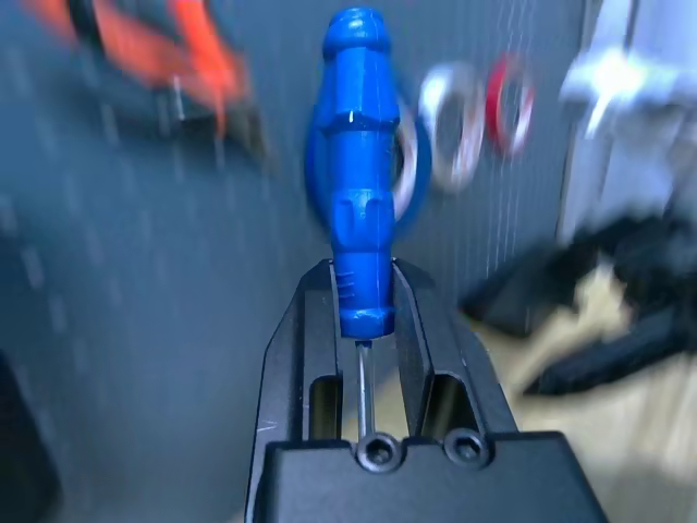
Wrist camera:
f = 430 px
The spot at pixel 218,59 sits 20.7 cm from the camera.
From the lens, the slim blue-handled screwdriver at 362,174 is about 11.7 cm away.
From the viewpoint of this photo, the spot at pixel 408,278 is 11.4 cm away.
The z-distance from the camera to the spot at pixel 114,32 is 17.2 cm.
